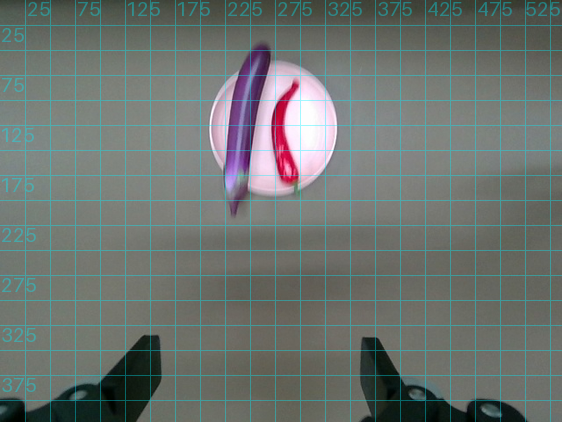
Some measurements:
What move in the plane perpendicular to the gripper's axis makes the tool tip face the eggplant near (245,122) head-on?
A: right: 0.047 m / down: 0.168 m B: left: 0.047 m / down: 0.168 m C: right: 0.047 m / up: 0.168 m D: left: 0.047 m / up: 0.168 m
D
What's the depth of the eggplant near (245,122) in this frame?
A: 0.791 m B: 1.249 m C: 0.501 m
C
